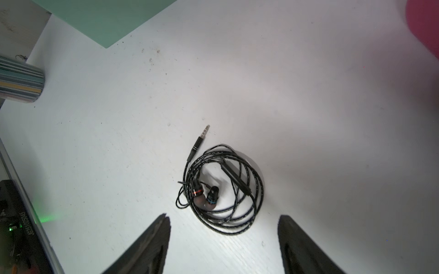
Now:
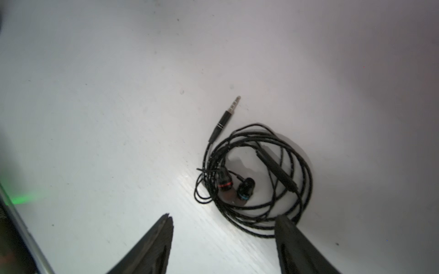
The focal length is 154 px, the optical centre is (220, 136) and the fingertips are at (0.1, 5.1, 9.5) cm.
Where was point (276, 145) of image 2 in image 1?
[236, 160]
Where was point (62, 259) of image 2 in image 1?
[75, 268]
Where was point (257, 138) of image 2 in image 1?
[222, 155]
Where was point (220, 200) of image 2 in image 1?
[196, 206]
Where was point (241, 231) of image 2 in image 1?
[213, 232]
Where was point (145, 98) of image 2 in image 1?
[143, 130]
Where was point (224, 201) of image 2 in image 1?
[198, 207]
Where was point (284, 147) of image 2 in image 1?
[242, 162]
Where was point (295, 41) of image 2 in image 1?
[245, 84]
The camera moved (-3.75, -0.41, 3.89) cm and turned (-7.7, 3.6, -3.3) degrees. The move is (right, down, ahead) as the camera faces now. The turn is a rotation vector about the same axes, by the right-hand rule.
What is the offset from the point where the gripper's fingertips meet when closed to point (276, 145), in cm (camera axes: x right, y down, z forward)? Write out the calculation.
Match in image 1: (236, 160)
Lens distortion: small
Corrected for the turn = (236, 160) rotated by (7.7, -3.6, 3.3) degrees = (225, 140)
Disparity in x = 225 - 276 = -51 px
Pixels from centre = 225 - 220 = 5 px
Depth = (focal length * move right - pixels from centre * move ahead) / disparity = (154 * (-3.75) - 5 * 3.89) / (-51) = (-577.5 - 19.45) / (-51) = -596.95 / (-51) = 11.7 cm
Right of the camera = (x - centre x) * depth / focal length = (276 - 220) * 11.7 / 154 = 4.3 cm
Down from the camera = (y - centre y) * depth / focal length = (145 - 136) * 11.7 / 154 = 0.7 cm
Offset = (right, down, depth) - fingertips = (4.3, 0.7, 11.7) - (0.1, 5.1, 9.5) = (4.2, -4.4, 2.2) cm
Is that point where the fingertips would close? no
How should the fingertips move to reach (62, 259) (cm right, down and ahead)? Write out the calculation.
Match in image 1: (75, 268)
Lens distortion: small
Corrected for the turn = (75, 268) rotated by (7.7, -3.6, 3.3) degrees = (65, 234)
Disparity in y = 234 - 259 = -25 px
Pixels from centre = 234 - 136 = 98 px
Depth = (focal length * move down - pixels from centre * move ahead) / disparity = (154 * (-0.41) - 98 * 3.89) / (-25) = (-63.14 - 381.22) / (-25) = -444.36 / (-25) = 17.8 cm
Right of the camera ≈ -18.3 cm
Down from the camera ≈ 13.4 cm
Offset = (right, down, depth) - fingertips = (-18.3, 13.4, 17.8) - (0.1, 5.1, 9.5) = (-18.4, 8.3, 8.3) cm
Is that point where the fingertips would close? no
